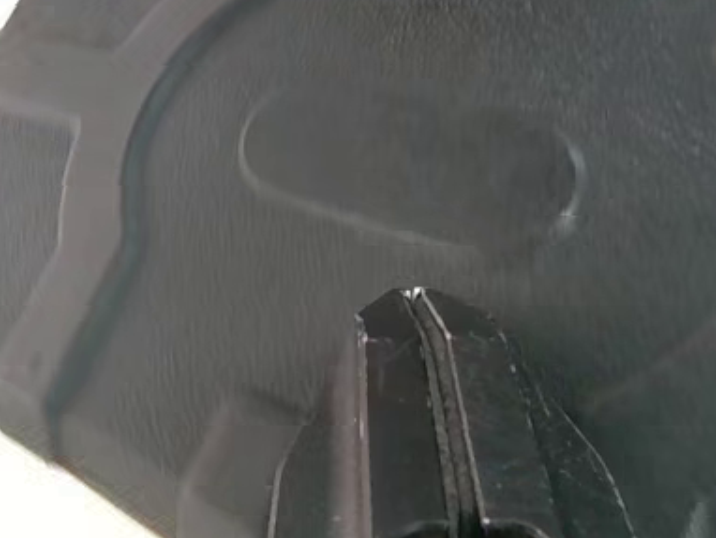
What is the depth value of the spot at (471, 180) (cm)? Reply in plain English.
Somewhere near 11.0 centimeters.
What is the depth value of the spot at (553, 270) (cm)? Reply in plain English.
Somewhere near 10.1 centimeters.
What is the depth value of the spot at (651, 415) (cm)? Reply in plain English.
Somewhere near 8.9 centimeters.
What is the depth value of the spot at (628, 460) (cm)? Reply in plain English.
Somewhere near 8.9 centimeters.
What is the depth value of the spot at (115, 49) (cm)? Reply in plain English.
Somewhere near 15.4 centimeters.
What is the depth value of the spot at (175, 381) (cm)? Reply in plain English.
Somewhere near 11.9 centimeters.
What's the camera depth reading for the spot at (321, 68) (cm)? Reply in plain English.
Around 13.0 centimeters.
